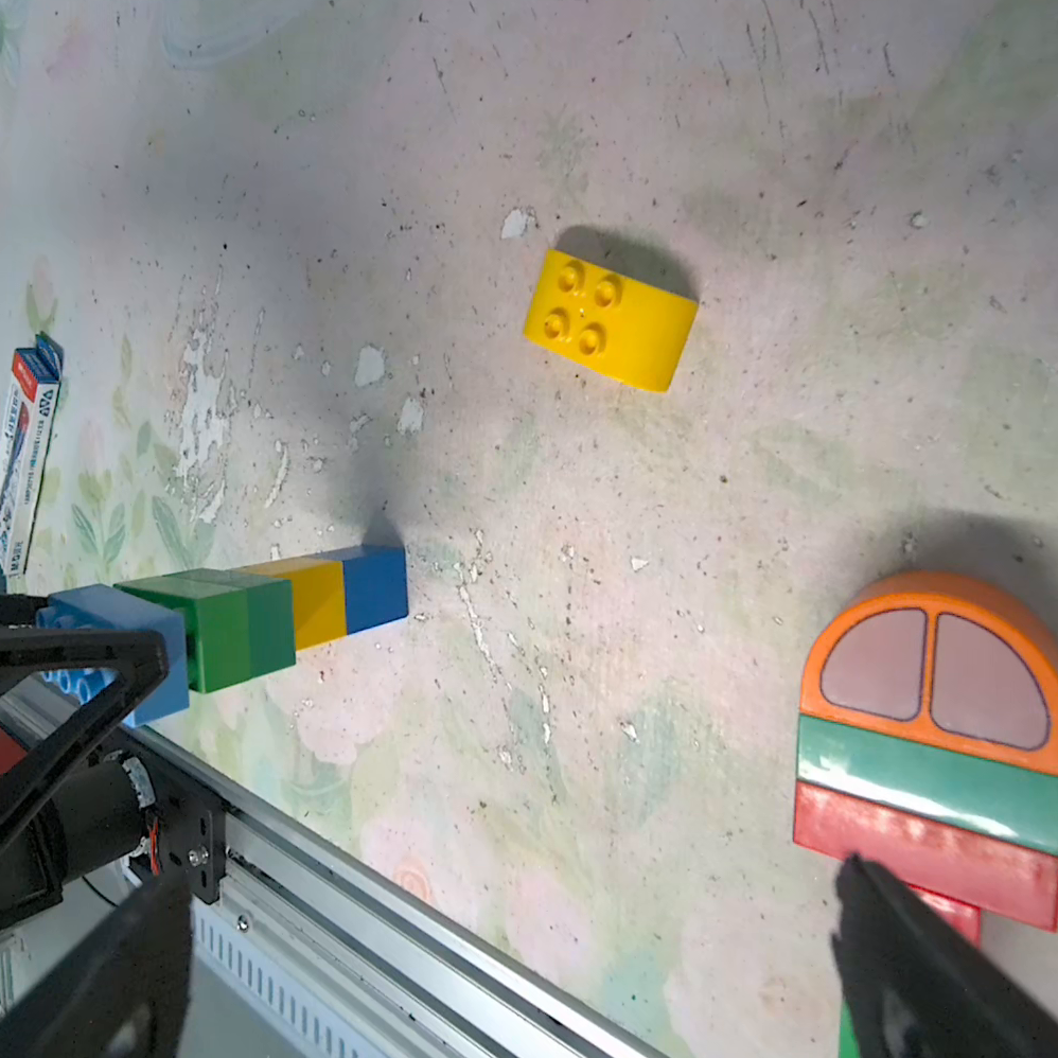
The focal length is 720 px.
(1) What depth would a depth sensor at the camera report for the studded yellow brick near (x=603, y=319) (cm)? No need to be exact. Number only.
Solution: 25
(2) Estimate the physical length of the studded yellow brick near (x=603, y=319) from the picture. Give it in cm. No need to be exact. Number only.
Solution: 6
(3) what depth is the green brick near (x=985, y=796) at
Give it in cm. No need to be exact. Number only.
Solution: 18
